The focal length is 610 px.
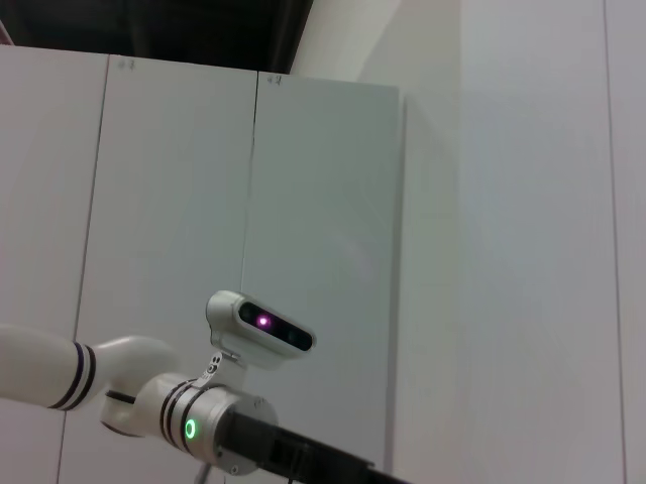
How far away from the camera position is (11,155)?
143.1cm

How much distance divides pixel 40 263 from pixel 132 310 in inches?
9.05

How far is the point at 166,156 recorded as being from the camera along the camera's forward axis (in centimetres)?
148.6

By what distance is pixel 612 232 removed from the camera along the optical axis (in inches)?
28.31

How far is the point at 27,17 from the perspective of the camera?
490.3 centimetres

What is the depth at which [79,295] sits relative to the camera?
4.610 feet

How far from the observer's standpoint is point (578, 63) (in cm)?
80.0

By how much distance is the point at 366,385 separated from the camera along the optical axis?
4.812 ft

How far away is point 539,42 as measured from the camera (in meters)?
0.898

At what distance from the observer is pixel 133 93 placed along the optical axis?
1499mm

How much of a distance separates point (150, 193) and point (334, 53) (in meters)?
1.246

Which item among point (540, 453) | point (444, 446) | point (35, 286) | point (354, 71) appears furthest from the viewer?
point (354, 71)

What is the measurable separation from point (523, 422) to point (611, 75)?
0.481 metres

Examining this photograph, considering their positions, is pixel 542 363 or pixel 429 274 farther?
pixel 429 274

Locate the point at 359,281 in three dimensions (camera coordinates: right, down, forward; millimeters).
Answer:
(75, 92, 1508)

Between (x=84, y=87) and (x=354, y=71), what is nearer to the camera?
(x=84, y=87)

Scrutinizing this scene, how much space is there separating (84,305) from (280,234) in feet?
1.562

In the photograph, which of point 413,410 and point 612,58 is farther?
point 413,410

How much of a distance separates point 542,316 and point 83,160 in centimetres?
110.6

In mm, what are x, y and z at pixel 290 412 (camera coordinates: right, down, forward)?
(-92, 394, 1430)

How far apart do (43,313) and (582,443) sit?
114.8 cm

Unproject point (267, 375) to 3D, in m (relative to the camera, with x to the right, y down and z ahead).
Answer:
(-0.145, 0.308, 1.438)

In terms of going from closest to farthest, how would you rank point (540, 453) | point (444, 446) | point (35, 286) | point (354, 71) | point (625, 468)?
1. point (625, 468)
2. point (540, 453)
3. point (444, 446)
4. point (35, 286)
5. point (354, 71)
